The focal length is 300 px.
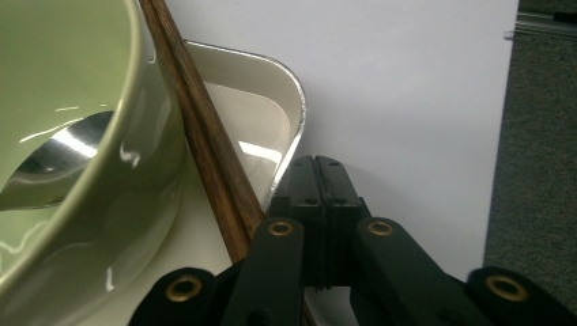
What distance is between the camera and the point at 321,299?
0.266ft

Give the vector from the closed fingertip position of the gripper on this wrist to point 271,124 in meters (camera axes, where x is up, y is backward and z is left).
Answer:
(0.023, -0.018, 0.016)

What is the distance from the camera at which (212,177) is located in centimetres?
10.3

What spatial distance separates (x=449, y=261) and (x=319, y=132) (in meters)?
0.068

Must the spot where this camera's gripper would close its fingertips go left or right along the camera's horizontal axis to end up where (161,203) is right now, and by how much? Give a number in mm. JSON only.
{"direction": "left", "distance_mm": 45}

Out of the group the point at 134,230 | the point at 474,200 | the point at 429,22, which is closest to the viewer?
the point at 134,230

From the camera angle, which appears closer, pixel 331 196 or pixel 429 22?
pixel 331 196

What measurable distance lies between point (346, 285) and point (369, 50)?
4.28 inches

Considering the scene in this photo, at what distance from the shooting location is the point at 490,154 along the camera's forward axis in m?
0.111

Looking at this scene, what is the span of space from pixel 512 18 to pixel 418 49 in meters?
0.045

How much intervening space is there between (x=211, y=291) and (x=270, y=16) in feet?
0.488

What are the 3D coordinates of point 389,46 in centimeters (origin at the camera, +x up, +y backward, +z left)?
(5.5, -14.0, -4.8)

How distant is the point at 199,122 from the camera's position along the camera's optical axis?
0.112 m

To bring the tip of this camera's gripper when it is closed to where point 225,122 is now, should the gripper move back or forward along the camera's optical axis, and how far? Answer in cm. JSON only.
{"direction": "forward", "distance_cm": 2.3}

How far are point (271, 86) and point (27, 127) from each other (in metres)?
0.103

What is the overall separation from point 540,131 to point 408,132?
0.914 metres

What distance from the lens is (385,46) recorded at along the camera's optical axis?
14.0cm

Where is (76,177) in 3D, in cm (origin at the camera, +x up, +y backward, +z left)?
(-0.5, -10.5, 7.6)

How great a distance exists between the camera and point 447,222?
0.340ft

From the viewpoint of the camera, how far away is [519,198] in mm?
721

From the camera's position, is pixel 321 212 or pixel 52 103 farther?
pixel 52 103

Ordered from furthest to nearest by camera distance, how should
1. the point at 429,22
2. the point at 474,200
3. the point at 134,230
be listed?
1. the point at 429,22
2. the point at 474,200
3. the point at 134,230

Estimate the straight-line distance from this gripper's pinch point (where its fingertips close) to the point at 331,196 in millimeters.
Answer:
33

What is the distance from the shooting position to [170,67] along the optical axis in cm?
12.2

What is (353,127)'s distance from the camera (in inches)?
4.93

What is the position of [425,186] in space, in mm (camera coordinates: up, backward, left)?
(-9, -110, -51)
